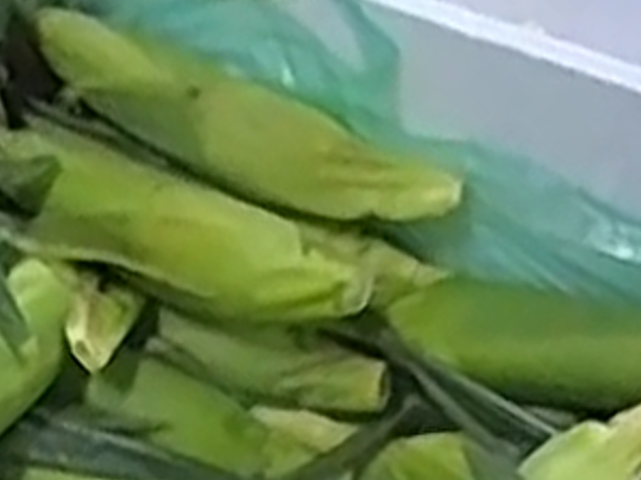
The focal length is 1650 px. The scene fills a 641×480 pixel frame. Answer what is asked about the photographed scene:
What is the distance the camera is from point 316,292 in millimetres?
858

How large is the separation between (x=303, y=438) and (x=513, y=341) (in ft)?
0.431

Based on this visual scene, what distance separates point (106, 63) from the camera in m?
0.921

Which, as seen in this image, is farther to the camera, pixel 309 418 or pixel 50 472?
pixel 309 418

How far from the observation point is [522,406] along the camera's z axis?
89.6cm

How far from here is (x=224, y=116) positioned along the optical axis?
90.2 cm

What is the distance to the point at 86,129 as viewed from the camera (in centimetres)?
93.6

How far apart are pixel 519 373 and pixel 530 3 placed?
227mm

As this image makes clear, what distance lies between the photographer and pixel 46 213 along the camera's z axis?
911 millimetres

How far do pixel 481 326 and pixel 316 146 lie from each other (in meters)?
0.134

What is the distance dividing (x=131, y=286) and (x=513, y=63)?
0.789ft

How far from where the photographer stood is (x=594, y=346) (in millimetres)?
878

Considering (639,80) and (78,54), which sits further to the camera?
(78,54)

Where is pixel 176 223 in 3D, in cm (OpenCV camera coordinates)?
(-7.8, -0.9, 88.8)

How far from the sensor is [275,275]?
86.3 centimetres

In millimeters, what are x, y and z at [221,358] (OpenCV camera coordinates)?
(-56, 67, 932)

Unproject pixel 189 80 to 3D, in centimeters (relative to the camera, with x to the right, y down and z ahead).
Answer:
(-7.2, -8.8, 89.8)

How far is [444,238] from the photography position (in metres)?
0.956

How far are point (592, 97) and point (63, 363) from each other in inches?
12.00

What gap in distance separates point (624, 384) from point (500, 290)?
9.3 cm
